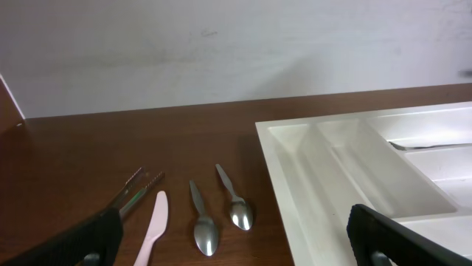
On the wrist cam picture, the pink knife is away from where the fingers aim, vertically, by 6.5 in down.
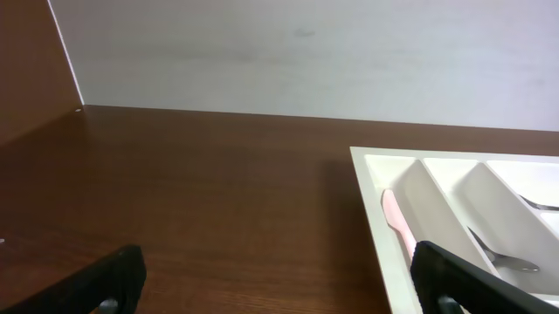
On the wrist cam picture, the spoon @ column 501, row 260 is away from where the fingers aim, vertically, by 6.2 in down.
